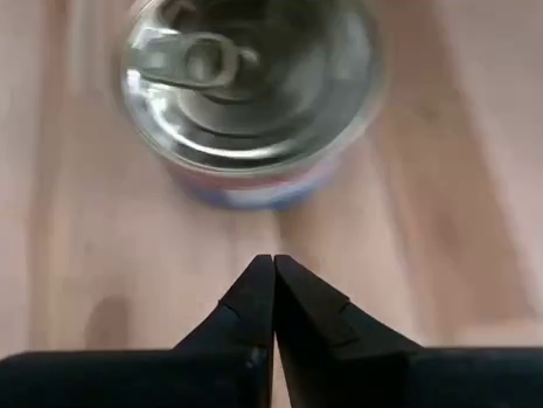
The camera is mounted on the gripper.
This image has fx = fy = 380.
(1) I need to know which of the surface at <429, 218> and the tin at <251, 94> is farther from the camera.
Solution: surface at <429, 218>
(2) Depth of the surface at <103, 56> from the viewer? Answer in centimeters.
Solution: 17.2
(3) Compare the surface at <444, 62> with the surface at <287, 359>: which one is closer to the camera?
Solution: surface at <287, 359>
(4) Guess how far the surface at <88, 112> is from the lens. Answer in centimeters.
Solution: 16.2
(5) Is the surface at <16, 165> set back farther from the camera than the surface at <359, 71>?
Solution: yes
(6) If I drew a straight line from the surface at <429, 218> to the tin at <251, 94>, how long would it be? Answer in centimeters.
Solution: 8.2
(7) How far is the surface at <444, 62> to the surface at <88, 112>? Answer in centimeters.
Solution: 15.9
